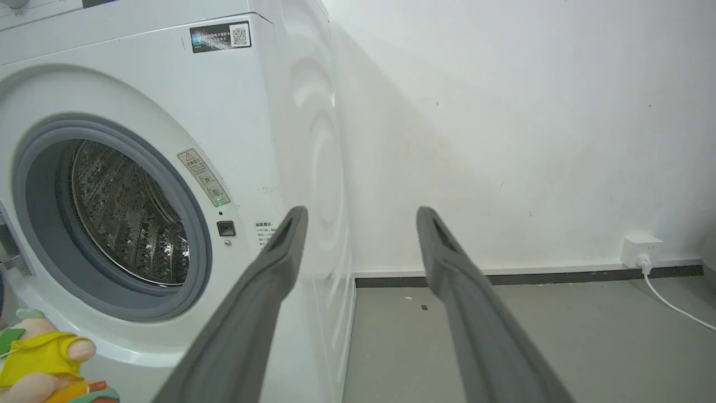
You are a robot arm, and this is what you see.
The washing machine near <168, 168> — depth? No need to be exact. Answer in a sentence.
It's 36 cm away.
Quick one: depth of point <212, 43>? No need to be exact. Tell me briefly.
Depth: 28 cm.
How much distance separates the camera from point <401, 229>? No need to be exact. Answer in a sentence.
It's roughly 90 cm from the lens.
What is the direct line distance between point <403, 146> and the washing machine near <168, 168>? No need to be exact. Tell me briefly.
About 61 cm apart.
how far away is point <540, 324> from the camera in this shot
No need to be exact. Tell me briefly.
76 cm from the camera.
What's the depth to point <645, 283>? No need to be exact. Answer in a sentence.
Its depth is about 85 cm.
